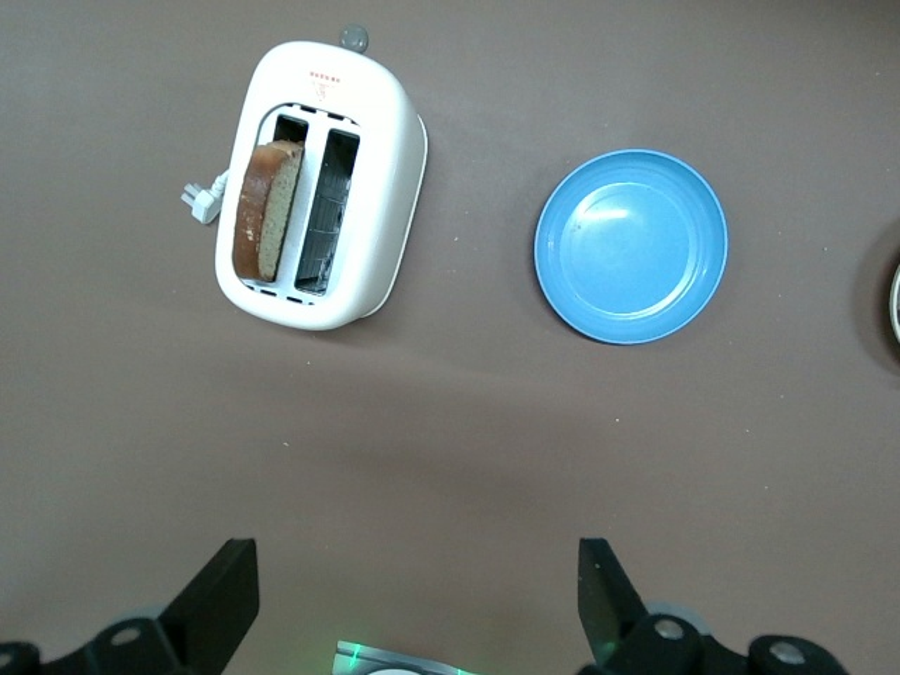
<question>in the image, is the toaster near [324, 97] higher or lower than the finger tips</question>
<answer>higher</answer>
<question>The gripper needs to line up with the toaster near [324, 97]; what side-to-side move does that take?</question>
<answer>8.9 cm to the left</answer>
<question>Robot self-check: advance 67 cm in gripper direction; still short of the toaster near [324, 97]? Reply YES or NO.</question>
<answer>NO</answer>
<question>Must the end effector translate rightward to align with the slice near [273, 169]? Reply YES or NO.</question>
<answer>NO</answer>
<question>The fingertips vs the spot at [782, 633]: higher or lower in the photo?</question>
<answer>higher</answer>
